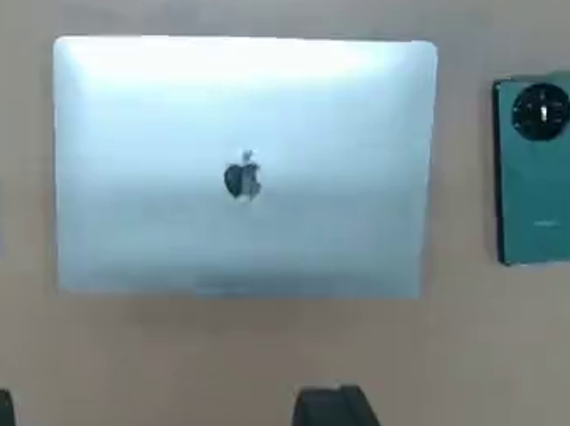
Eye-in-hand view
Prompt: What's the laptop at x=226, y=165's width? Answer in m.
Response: 0.213 metres

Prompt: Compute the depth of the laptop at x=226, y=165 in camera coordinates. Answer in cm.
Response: 53.3 centimetres

